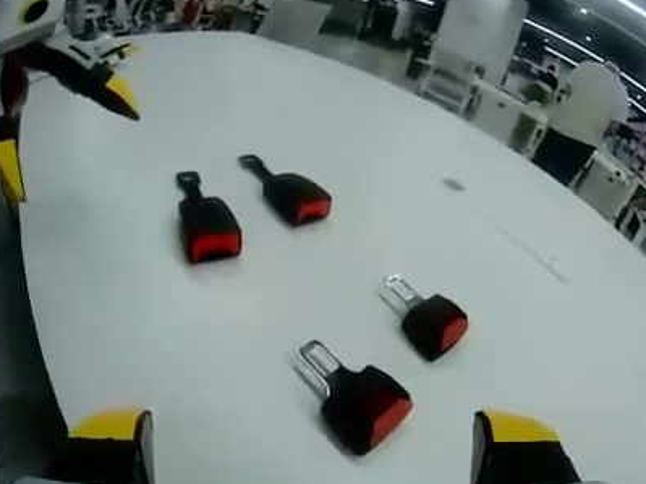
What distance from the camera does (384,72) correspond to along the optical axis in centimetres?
432.5

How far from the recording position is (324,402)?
0.215m

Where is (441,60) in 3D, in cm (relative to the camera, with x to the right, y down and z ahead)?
(158.3, -241.9, 391.5)

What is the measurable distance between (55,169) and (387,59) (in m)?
4.752

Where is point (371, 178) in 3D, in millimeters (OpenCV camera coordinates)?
(75, -97, 518)

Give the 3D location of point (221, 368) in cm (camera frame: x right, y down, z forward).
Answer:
(-7.2, 8.9, 22.4)

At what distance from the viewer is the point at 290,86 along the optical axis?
811 mm

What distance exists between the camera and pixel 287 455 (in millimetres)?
186

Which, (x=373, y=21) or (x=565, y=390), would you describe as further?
(x=373, y=21)

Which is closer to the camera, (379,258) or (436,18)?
(379,258)

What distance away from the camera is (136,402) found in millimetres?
183

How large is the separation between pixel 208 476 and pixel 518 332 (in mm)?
356

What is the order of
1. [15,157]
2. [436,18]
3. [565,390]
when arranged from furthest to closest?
1. [436,18]
2. [565,390]
3. [15,157]

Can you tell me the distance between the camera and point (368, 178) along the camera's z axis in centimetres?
51.5

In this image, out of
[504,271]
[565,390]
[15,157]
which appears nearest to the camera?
[15,157]

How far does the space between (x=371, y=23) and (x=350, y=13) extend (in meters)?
0.357

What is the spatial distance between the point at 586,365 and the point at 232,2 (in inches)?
202.44

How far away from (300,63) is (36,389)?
1.182m

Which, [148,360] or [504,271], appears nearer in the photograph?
[148,360]

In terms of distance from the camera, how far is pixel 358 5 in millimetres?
4085

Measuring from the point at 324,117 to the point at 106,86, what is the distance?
19.92 inches

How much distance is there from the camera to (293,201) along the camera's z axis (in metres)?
0.363

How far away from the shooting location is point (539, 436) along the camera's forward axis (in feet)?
0.202
